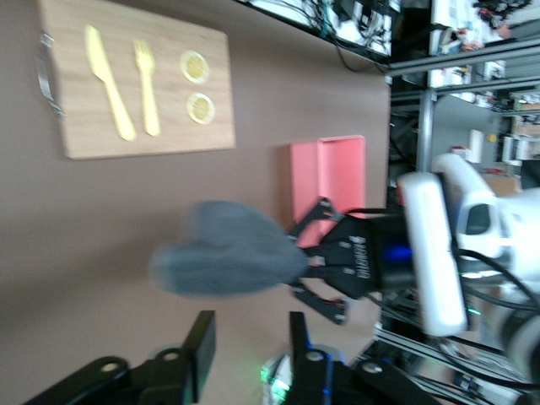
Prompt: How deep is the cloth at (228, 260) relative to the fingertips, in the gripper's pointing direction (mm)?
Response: 141 mm.

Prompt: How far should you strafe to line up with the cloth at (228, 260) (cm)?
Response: 3.1 cm to the left.

